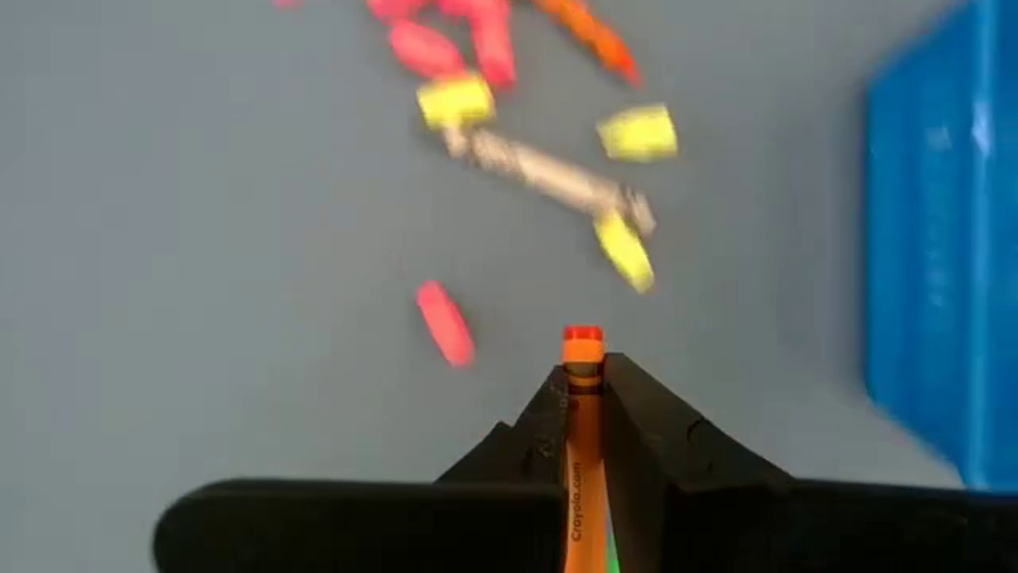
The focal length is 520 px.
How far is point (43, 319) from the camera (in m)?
0.182
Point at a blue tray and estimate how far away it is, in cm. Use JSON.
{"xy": [942, 137], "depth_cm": 14.6}
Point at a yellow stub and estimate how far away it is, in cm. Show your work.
Location: (621, 241)
Opposite edges: (606, 214), (645, 292)
Span in pixels = √((645 − 606)² + (292 − 214)²) = 87 px
Physical span ≈ 3.4 cm
Distance = focal length × physical span / span in pixels = 520 × 3.4 / 87 = 20.3 cm
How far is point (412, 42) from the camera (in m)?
0.173
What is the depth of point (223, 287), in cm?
18.5
